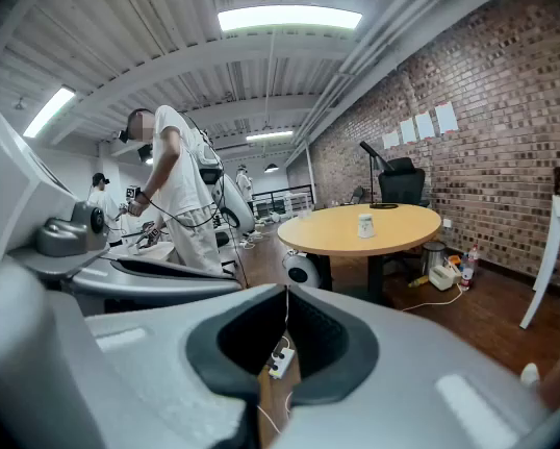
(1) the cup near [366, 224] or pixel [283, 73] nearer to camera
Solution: The cup near [366, 224].
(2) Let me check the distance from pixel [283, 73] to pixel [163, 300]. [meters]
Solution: Approximately 3.38 metres.
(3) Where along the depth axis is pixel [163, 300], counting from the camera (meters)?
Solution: Approximately 0.08 metres.
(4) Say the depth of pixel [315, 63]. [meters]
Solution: Approximately 1.83 metres.
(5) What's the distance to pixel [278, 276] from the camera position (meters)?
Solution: Approximately 2.03 metres.
